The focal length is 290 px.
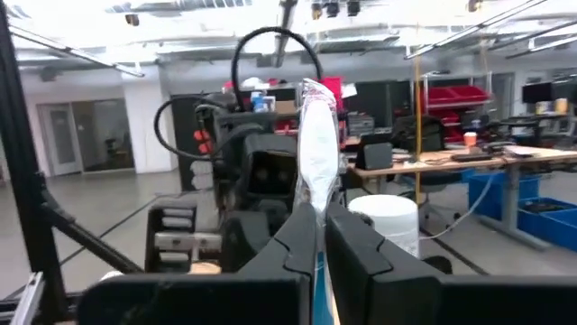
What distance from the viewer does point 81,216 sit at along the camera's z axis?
12.758 feet

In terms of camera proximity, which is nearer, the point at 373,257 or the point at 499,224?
the point at 373,257

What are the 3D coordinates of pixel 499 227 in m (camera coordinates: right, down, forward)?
(1.958, 0.597, 2.684)

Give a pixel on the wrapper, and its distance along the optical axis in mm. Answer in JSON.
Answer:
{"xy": [315, 203], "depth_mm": 101}

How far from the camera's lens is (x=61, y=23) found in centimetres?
393.2

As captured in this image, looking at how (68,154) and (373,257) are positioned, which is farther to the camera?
(68,154)

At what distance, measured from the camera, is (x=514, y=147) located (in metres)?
2.480

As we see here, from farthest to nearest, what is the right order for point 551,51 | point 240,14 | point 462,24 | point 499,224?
point 551,51 → point 462,24 → point 240,14 → point 499,224

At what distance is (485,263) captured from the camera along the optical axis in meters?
2.204

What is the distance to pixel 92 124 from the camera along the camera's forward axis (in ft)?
18.074

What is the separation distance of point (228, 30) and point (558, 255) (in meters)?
4.736

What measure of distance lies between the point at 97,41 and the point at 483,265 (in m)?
5.513

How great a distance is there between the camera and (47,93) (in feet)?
17.387

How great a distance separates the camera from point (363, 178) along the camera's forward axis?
2.082m

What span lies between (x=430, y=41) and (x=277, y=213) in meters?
5.694

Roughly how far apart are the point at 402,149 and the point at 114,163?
531.1 centimetres

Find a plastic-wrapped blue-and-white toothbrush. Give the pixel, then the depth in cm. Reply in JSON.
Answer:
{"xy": [317, 135], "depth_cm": 11.2}

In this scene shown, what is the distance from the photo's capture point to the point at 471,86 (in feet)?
15.243

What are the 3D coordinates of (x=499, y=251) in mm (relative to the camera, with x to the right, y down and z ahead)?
(1713, 716, 2357)
